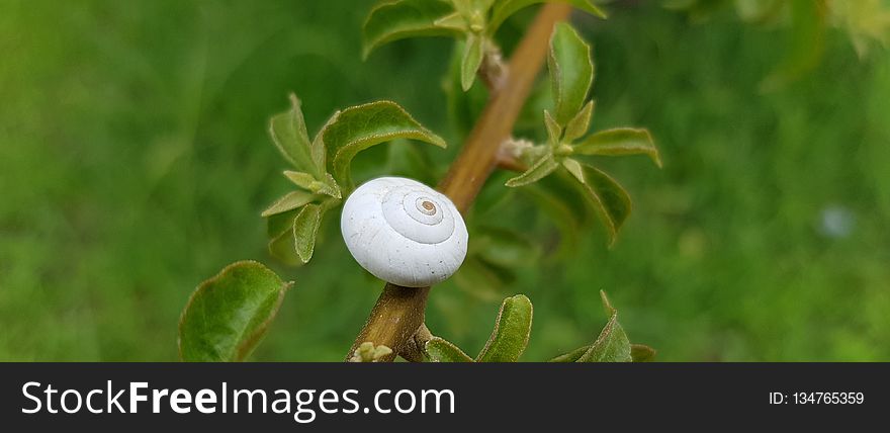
Q: Depth estimate for the white snail shell, please. (in cm)
A: 13.2
Q: Depth estimate for the green leaf at column 369, row 134, please. (in cm)
A: 13.5
Q: Depth estimate for the spot at pixel column 235, row 347, please. (in cm)
A: 12.9
Q: Depth estimate for the spot at pixel column 432, row 354, please. (in cm)
A: 12.7
Q: Depth estimate for the spot at pixel column 246, row 280, please. (in cm)
A: 13.0
Q: Depth estimate for the spot at pixel column 763, row 10, please. (in cm)
A: 18.3
Q: Tell me the distance between the spot at pixel column 763, row 10 and the white snail shell at column 404, row 232. (in cm)
A: 7.9
